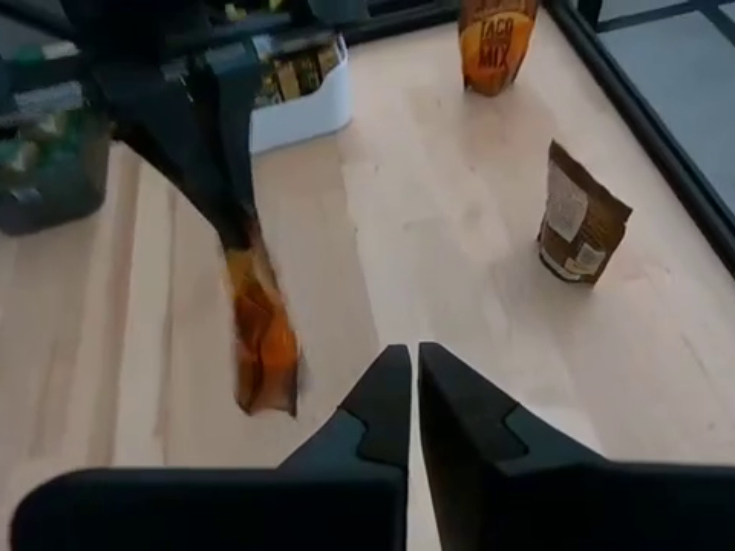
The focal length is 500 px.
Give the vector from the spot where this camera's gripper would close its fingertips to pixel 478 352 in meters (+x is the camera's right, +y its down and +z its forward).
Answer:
(0.081, 0.044, 0.299)

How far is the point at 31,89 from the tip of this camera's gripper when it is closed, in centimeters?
15.7

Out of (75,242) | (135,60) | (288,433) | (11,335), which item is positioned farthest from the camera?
(75,242)

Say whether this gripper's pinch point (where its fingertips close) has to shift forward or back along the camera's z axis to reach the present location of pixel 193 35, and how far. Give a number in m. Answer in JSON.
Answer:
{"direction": "forward", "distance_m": 0.085}

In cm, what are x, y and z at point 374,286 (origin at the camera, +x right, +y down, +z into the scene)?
(0.6, 1.0, 45.6)

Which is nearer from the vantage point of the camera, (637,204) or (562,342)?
(562,342)

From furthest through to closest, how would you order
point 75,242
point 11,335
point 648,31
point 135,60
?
point 648,31 → point 75,242 → point 11,335 → point 135,60

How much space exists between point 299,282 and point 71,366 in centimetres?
22.5

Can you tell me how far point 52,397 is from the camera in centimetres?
44.1

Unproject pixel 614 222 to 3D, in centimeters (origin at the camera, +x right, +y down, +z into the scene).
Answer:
(16.9, -3.6, 34.1)

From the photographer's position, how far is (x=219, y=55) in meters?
0.202

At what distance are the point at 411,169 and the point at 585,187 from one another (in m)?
0.214

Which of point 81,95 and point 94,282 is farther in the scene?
point 94,282

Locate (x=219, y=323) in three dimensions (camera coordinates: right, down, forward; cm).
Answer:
(-13.6, 4.4, 45.8)

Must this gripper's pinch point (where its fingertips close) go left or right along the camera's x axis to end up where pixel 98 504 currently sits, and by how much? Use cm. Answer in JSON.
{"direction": "left", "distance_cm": 2.9}

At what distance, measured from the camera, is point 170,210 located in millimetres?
544

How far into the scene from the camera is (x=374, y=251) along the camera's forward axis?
0.477m

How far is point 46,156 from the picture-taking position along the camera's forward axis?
50.2 cm

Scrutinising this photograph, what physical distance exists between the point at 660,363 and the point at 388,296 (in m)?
0.223

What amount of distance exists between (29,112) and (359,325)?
1.005 feet

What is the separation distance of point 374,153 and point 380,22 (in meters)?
0.225

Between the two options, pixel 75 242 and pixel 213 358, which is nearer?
pixel 213 358

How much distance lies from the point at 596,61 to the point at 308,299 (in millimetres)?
416

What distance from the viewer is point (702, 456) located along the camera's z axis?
345 millimetres

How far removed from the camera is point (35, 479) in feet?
1.320

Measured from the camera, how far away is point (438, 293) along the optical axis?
44.2 centimetres

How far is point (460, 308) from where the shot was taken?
1.418ft
